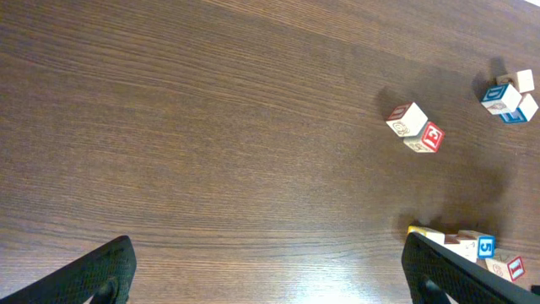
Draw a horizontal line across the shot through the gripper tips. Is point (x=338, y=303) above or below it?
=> In the shot, point (x=338, y=303) is below the gripper tips.
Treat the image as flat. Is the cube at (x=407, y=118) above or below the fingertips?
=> The cube at (x=407, y=118) appears above the fingertips in the image.
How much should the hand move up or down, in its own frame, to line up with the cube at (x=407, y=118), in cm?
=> It's 3.8 cm down in the gripper's frame.
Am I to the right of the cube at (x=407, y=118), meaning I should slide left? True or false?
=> False.
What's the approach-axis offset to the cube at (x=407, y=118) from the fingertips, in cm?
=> Around 25.1 cm forward.
